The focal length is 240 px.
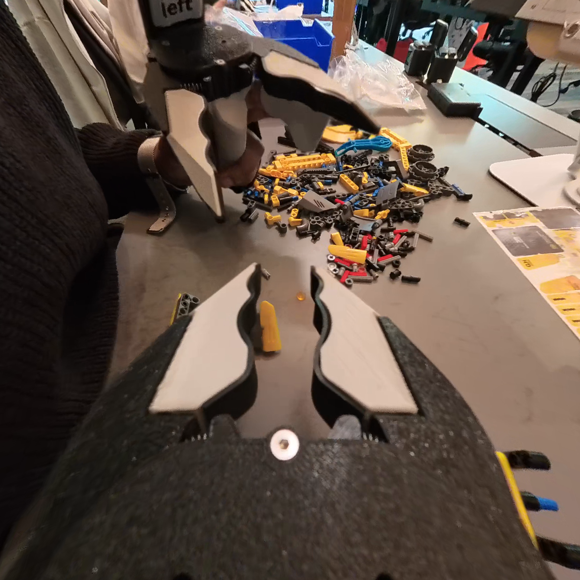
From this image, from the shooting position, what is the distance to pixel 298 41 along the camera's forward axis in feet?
1.337

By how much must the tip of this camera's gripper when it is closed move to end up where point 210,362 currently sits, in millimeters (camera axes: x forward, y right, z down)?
(-78, -25, 37)

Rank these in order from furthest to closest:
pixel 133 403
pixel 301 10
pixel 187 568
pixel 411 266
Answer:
pixel 301 10
pixel 411 266
pixel 133 403
pixel 187 568

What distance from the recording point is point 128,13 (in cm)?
77.0

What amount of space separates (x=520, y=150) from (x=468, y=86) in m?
0.328

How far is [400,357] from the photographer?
0.077 metres

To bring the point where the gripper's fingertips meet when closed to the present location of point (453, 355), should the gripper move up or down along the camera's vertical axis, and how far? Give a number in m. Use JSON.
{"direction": "down", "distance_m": 0.065}

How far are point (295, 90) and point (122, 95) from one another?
3.703 ft

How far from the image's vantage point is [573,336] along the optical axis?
0.639 ft

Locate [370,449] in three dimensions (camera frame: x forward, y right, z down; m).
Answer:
(0.051, 0.017, 0.034)

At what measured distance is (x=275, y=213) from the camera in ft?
0.963

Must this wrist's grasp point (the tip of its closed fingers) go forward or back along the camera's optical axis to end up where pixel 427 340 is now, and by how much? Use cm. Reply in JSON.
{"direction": "forward", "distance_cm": 4.2}

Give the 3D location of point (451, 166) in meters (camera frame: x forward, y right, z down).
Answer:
(0.358, 0.238, -0.182)

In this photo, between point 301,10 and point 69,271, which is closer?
point 69,271

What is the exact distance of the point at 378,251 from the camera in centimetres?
25.0

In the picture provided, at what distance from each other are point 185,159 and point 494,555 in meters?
0.189

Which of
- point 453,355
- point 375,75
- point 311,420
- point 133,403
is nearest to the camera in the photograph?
point 133,403

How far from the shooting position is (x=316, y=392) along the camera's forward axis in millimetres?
79

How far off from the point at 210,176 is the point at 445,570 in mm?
166

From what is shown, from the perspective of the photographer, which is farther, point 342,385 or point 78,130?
point 78,130

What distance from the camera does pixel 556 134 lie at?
1.370 ft

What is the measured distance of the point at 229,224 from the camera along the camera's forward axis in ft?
0.928

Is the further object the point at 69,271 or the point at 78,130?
the point at 78,130

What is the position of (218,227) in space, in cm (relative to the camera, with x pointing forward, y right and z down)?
(28.0, -8.2, -7.2)

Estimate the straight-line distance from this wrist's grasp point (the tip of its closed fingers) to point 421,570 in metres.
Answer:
0.130

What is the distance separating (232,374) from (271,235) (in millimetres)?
217

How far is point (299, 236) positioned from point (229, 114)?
12.5 cm
